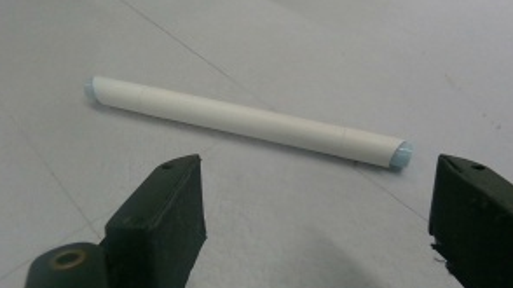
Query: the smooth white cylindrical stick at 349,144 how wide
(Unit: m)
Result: 0.012 meters
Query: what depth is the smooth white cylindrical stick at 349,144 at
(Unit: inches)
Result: 6.2 inches
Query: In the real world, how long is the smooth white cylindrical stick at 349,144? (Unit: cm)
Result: 14.5 centimeters
